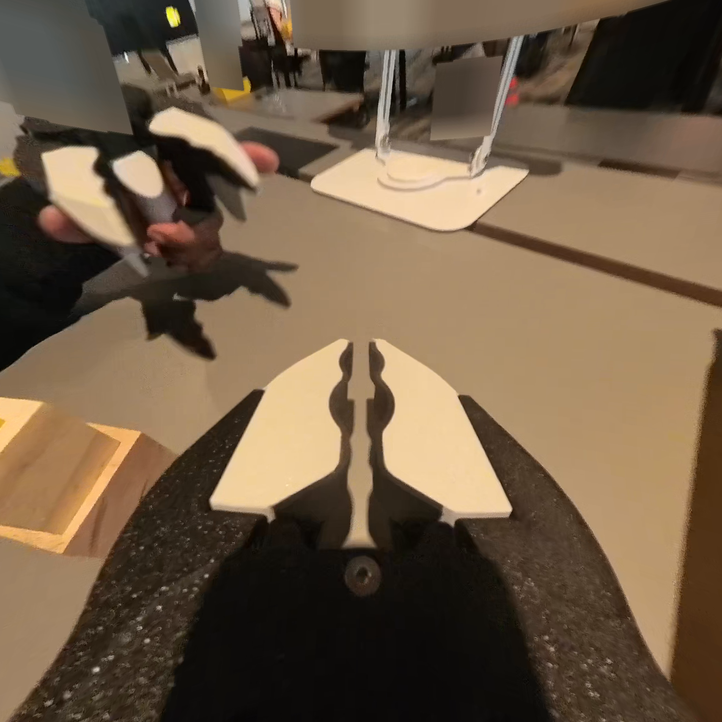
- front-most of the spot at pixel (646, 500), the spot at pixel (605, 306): The spot at pixel (646, 500)
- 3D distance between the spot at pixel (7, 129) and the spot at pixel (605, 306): 6.587 m
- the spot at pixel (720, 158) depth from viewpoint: 1.150 m
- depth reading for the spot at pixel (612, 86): 1.751 m
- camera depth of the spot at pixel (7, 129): 3.868 m
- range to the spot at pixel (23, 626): 0.145 m
